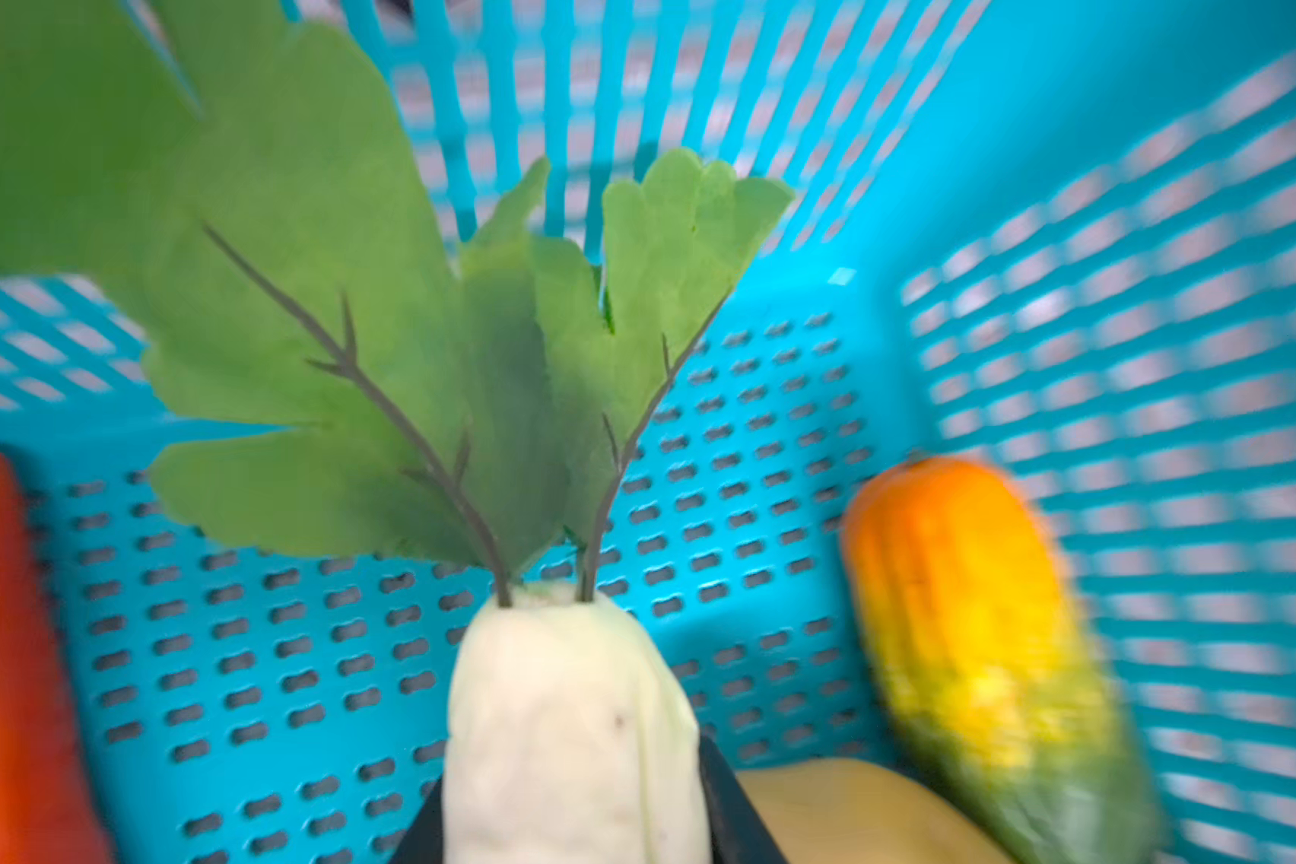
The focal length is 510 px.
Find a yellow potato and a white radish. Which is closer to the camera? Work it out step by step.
Yellow potato: at (881, 850), depth ≈ 11.1 cm
White radish: at (576, 828), depth ≈ 6.3 cm
Compare the depths: 6.3 < 11.1
Closer: white radish
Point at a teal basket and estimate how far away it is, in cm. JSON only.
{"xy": [1033, 283], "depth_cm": 13.3}
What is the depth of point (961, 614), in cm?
12.1
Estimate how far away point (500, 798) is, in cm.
6.5
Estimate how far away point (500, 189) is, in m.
0.111
